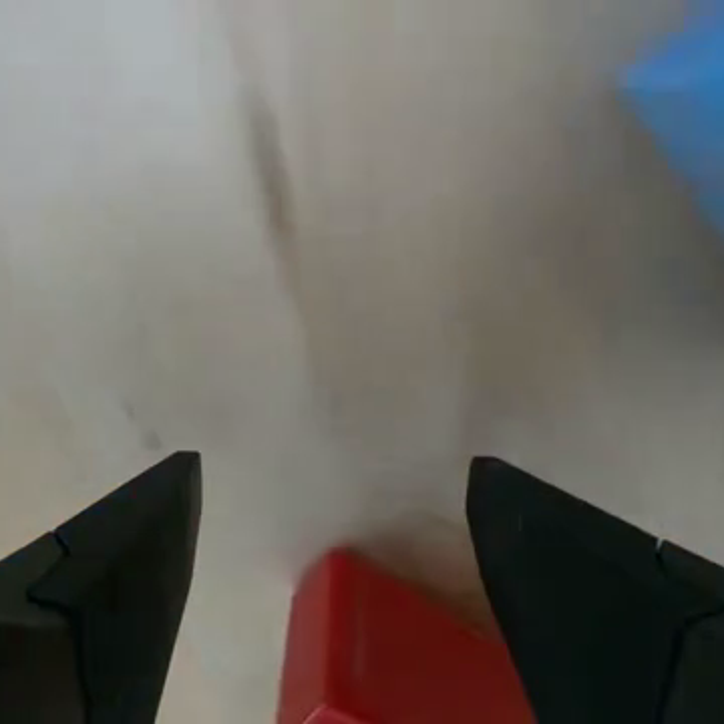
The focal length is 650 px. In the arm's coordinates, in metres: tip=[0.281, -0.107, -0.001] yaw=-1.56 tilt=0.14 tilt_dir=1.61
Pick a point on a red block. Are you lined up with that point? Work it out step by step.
Red block: pixel (389, 664)
Going straight down, the gripper lands at: (334, 460)
Offset right in the image ≈ 0.011 m
Offset up in the image ≈ -0.026 m
Image right, in the arm's axes = (cos(yaw), sin(yaw)) = (cos(-1.56), sin(-1.56)) = (0.011, -1.000)
Image up, in the arm's axes = (-sin(yaw), cos(yaw)) = (1.000, 0.011)
Move = offset right · image right + offset up · image up = 0.011 · (0.011, -1.000) + (-0.026) · (1.000, 0.011) = (-0.026, -0.011) m
Target = tip + move = (0.281, -0.107) + (-0.026, -0.011) = (0.255, -0.118) m
Length of the move = √((-0.026)² + (-0.011)²) = 0.028 m
Lined up (within 0.02 m)? 0.028 ≥ 0.02, so no
